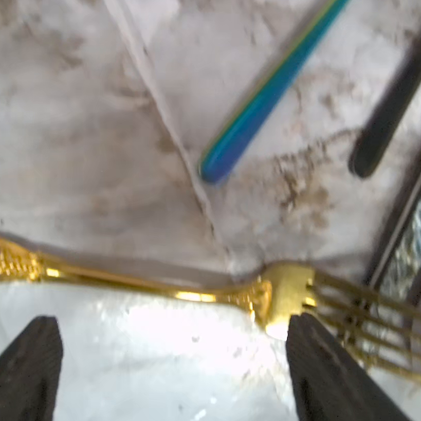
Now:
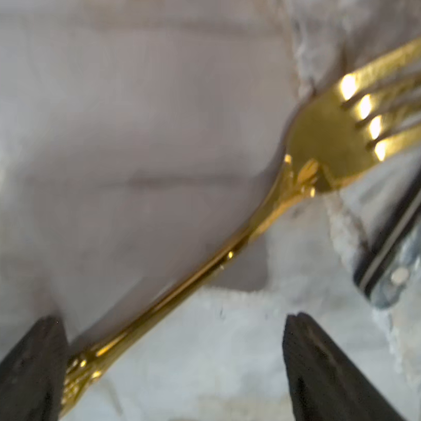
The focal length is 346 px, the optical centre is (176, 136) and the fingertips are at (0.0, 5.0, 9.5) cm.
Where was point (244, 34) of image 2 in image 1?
[190, 259]
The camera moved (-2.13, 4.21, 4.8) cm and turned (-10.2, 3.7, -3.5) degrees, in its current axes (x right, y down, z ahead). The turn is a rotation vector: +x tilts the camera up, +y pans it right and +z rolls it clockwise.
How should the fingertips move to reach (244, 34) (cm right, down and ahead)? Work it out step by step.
Match in image 1: (190, 259)
Lens distortion: small, but non-square pixels can throw off triangulation
Estimated depth: about 8.3 cm
Right of the camera: about 1.6 cm
Down from the camera: about -2.3 cm
Offset = (right, down, depth) - fingertips = (1.6, -2.3, 8.3) - (0.0, 5.0, 9.5) = (1.6, -7.3, -1.2) cm
Would the fingertips close on that exact spot? no
